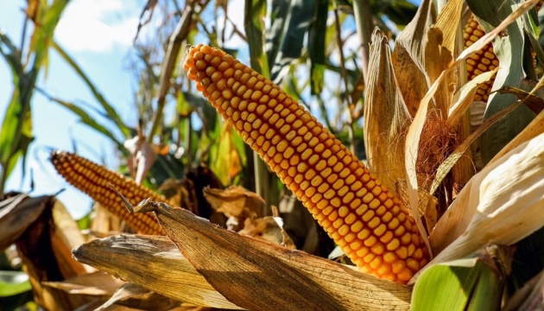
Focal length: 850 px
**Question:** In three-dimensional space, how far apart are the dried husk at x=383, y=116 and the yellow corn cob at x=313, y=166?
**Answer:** 0.072 m.

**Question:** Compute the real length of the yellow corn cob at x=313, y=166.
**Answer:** 0.184 m.

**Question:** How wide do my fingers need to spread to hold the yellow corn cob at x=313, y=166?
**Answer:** 0.039 m.

